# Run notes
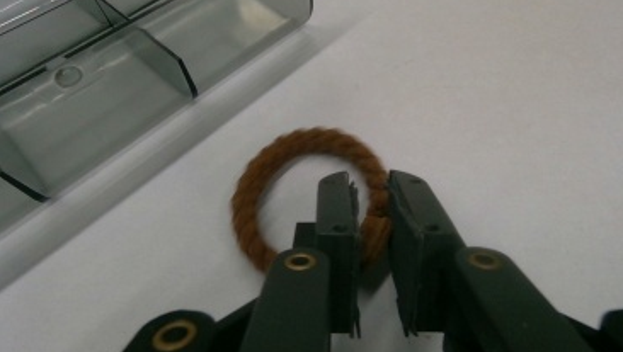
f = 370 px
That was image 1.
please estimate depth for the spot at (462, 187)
Around 11.9 cm

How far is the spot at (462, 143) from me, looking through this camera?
Around 12.8 cm

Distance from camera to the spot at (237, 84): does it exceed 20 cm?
Nope

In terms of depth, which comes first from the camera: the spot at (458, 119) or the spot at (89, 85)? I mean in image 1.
The spot at (458, 119)

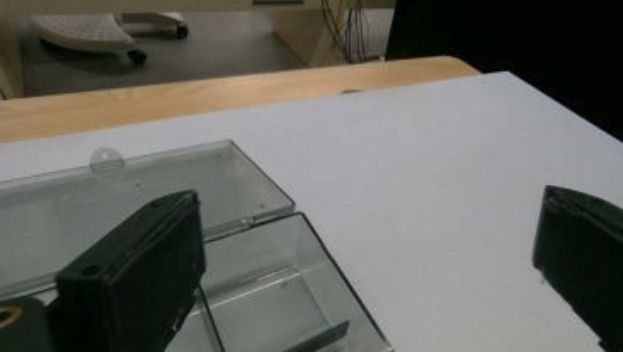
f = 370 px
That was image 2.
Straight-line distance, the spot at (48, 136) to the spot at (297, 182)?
Around 21.5 cm

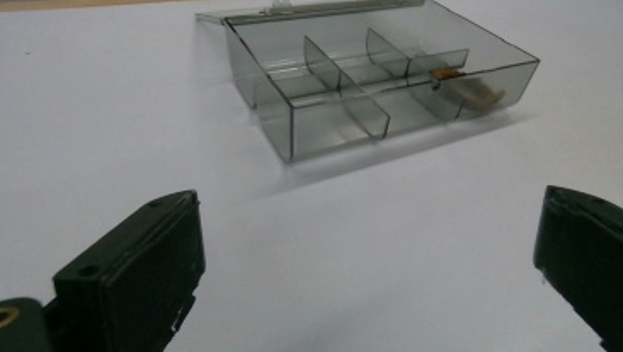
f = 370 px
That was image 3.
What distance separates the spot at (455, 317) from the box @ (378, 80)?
Around 18.2 cm

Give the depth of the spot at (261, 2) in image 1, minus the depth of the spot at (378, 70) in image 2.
-33.5 cm

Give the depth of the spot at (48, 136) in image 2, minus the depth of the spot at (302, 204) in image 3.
12.5 cm

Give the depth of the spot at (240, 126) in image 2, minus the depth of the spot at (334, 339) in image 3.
19.1 cm

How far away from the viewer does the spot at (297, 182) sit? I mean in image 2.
Around 29.0 cm

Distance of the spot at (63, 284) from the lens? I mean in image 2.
Around 5.8 cm

